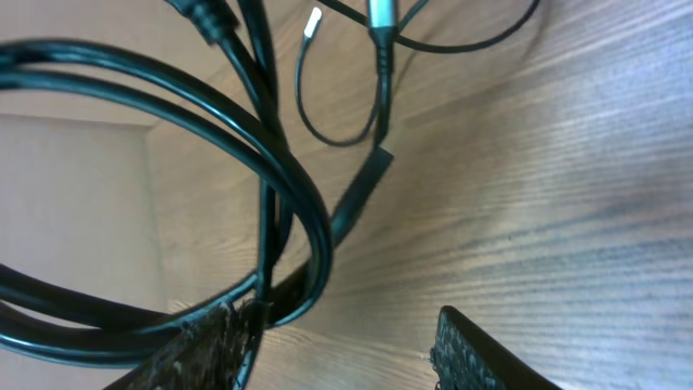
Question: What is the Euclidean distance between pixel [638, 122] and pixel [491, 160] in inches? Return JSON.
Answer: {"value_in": 3.4}

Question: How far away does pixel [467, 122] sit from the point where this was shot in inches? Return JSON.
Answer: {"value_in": 10.7}

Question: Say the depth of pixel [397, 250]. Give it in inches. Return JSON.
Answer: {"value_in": 12.9}

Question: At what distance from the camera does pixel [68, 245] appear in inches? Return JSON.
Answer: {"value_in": 27.2}

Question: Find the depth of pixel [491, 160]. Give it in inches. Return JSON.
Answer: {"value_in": 10.3}

